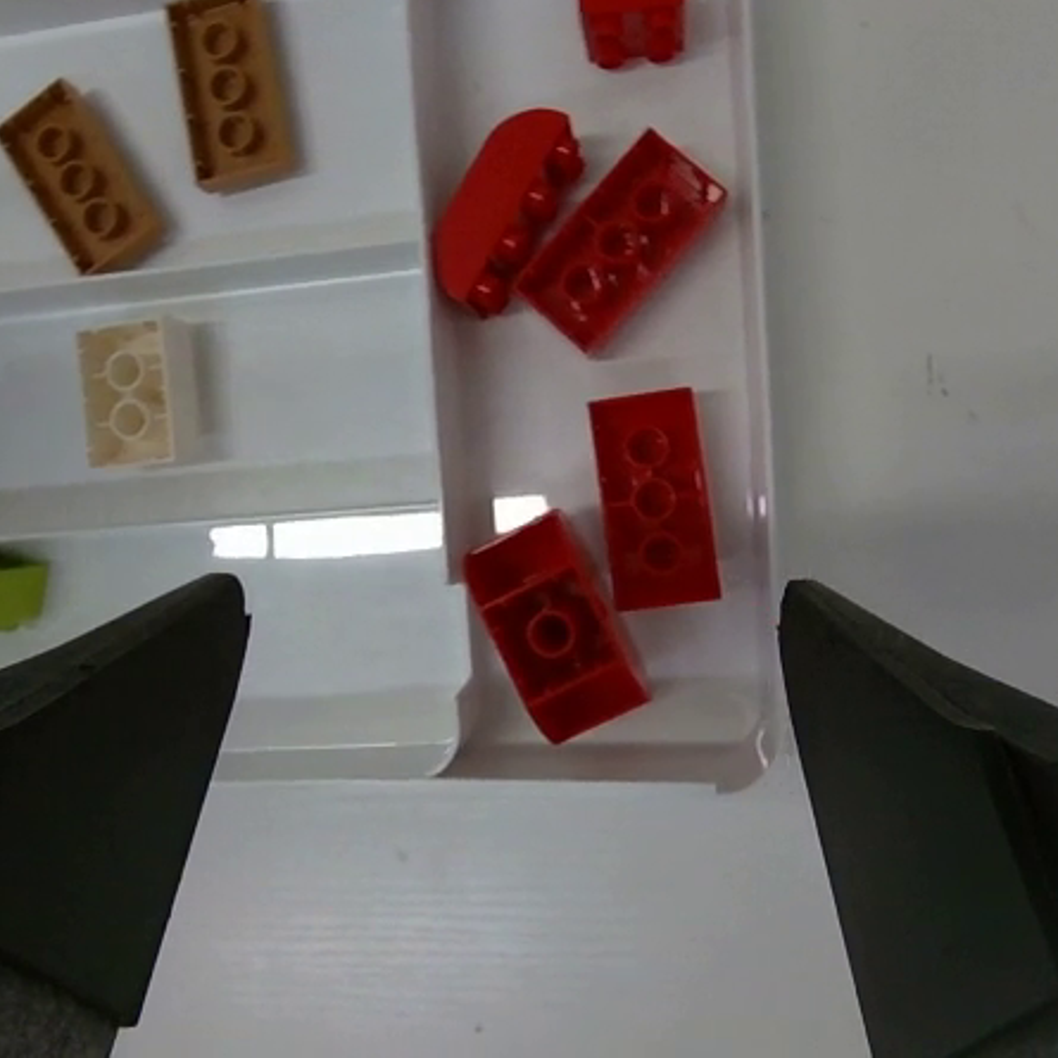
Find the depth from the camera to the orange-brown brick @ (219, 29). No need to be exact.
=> Depth: 0.31 m.
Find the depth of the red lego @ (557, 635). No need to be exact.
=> Depth: 0.27 m.
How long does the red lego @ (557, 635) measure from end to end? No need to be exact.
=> That's around 0.06 m.
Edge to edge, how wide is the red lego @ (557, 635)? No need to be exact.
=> Something like 0.03 m.
